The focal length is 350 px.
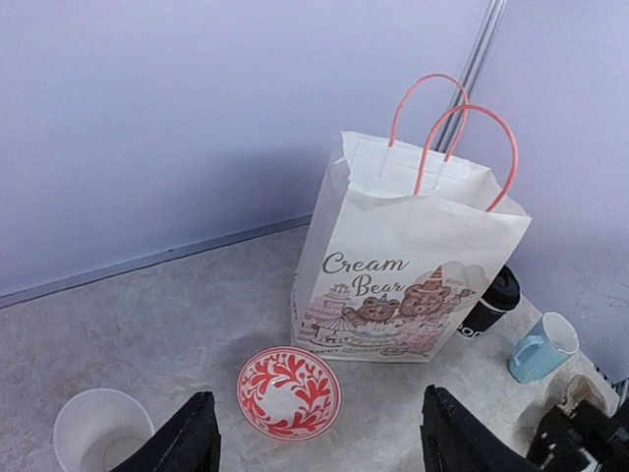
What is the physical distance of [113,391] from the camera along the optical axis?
23.3cm

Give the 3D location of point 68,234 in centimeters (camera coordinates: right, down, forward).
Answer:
(-35.3, -0.3, 41.0)

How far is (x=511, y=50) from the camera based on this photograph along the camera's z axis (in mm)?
615

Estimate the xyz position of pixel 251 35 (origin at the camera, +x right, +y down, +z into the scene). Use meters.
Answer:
(-0.084, -0.263, 0.398)

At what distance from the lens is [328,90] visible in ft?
1.75

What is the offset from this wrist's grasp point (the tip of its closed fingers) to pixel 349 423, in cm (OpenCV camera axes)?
(4.1, 18.0, 29.2)

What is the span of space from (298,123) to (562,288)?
673 mm

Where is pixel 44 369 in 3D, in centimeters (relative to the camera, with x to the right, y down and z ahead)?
(-34.2, 16.8, 32.3)

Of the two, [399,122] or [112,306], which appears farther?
[399,122]

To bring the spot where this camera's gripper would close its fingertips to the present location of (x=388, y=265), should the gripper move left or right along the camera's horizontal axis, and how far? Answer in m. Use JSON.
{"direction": "right", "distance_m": 0.070}

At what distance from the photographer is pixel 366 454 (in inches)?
14.06

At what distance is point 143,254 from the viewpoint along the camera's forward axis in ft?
1.70

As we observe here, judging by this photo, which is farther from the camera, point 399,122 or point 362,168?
point 399,122

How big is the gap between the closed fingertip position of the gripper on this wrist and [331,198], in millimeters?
243

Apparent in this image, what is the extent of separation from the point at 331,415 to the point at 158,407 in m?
0.20

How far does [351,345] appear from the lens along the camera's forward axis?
0.42 m

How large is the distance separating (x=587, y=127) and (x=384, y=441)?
0.69 m

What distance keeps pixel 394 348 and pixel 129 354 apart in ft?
1.14

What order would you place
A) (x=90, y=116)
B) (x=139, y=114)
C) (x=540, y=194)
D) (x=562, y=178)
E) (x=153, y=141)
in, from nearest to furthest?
1. (x=90, y=116)
2. (x=139, y=114)
3. (x=153, y=141)
4. (x=562, y=178)
5. (x=540, y=194)

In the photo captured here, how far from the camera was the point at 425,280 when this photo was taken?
352 mm

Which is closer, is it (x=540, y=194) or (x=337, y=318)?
(x=337, y=318)

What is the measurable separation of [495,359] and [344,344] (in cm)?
29.4

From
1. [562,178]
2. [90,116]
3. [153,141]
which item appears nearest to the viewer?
[90,116]

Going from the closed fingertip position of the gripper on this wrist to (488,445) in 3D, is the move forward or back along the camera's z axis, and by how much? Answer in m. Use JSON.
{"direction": "back", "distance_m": 0.035}

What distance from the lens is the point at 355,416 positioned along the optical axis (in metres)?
0.40

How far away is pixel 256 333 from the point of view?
45.7 cm

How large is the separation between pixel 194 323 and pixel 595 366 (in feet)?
2.81
